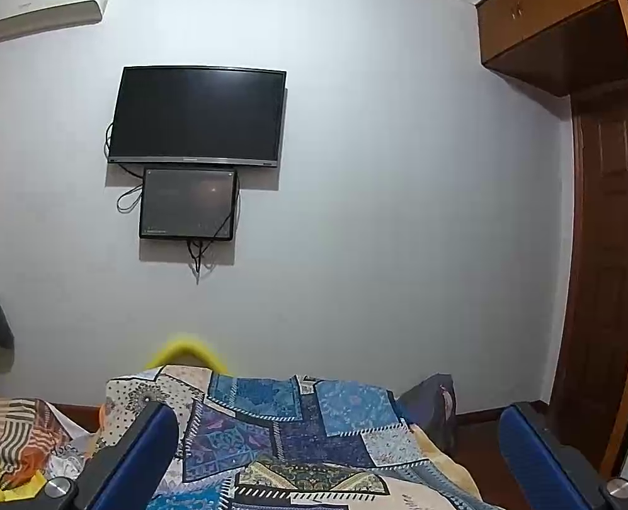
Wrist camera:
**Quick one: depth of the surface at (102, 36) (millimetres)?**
1435 mm.

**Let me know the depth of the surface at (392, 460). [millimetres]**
756 mm.

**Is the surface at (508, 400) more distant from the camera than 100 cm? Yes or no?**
Yes.

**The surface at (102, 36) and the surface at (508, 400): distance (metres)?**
2.949 m.

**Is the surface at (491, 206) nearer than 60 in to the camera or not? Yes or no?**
No.

